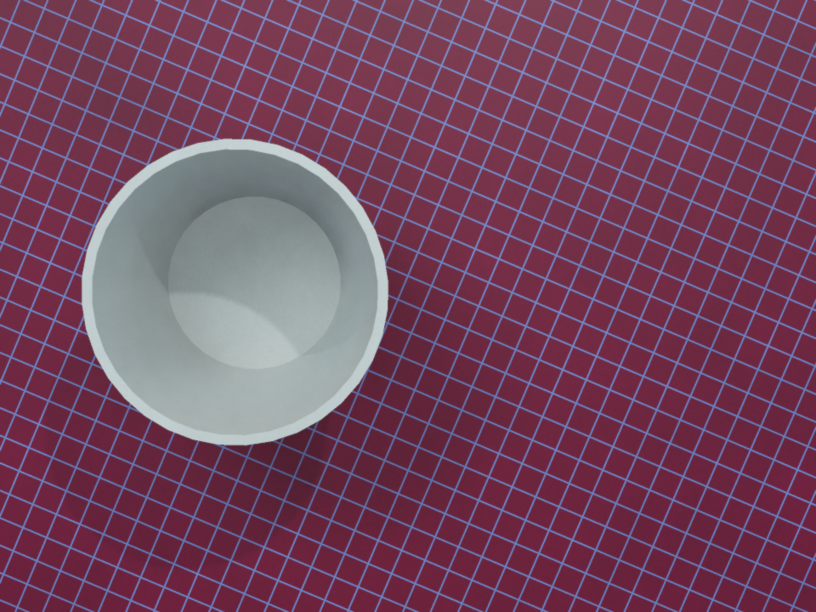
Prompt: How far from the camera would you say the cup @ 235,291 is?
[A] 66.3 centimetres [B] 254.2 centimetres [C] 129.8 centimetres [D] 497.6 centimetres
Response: [A]

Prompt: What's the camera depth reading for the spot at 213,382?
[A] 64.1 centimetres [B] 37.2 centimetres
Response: [A]

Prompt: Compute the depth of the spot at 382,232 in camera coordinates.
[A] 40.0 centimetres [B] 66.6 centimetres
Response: [B]

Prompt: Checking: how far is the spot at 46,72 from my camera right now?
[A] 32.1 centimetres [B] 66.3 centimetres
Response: [B]

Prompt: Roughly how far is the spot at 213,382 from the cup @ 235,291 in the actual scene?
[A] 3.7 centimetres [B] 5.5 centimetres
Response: [A]

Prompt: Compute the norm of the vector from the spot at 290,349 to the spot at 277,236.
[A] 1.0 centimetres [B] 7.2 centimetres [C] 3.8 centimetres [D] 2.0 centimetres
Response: [C]

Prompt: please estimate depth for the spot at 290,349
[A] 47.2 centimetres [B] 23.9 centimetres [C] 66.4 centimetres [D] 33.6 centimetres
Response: [C]

